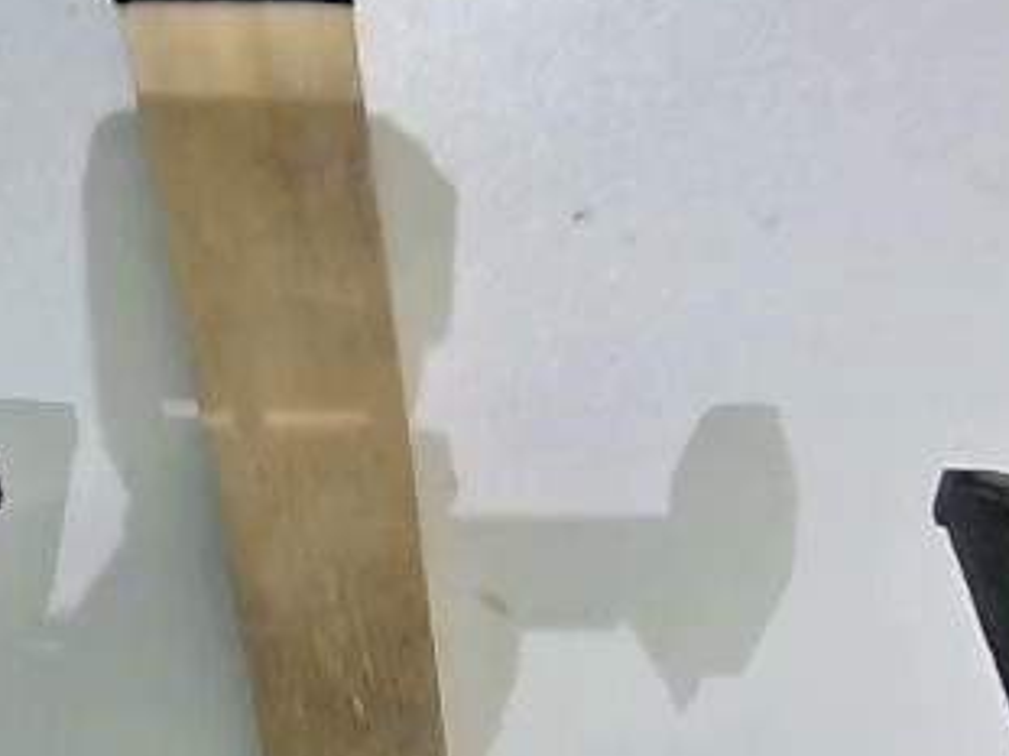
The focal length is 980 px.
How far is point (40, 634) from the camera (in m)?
0.135
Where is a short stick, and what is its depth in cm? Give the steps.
Pixel: (293, 465)
Endpoints: (185, 348), (394, 321)
Apparent size = sqrt((394 - 185)^2 + (348 - 321)^2) = 211 px
Physical size: about 2.4 cm
Depth = focal length * physical size / apparent size = 980 * 2.4 / 211 = 11.1 cm
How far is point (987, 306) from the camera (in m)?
0.135
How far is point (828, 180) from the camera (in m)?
0.127
